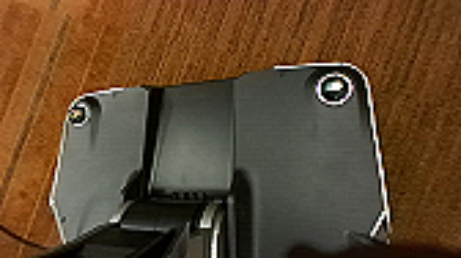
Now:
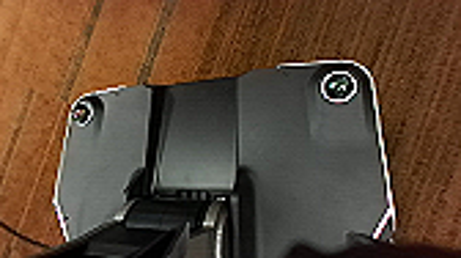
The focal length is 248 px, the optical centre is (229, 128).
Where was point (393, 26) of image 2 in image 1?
out of view
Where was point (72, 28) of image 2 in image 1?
out of view
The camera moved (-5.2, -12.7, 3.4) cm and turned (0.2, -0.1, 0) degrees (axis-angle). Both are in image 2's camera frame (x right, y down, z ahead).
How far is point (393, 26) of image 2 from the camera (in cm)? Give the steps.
Same point in image 1: out of view, so can't triangulate
Depth ~ 62.9 cm
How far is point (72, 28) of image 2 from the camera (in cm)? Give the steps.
Same point in image 1: out of view, so can't triangulate
Depth ~ 94.5 cm
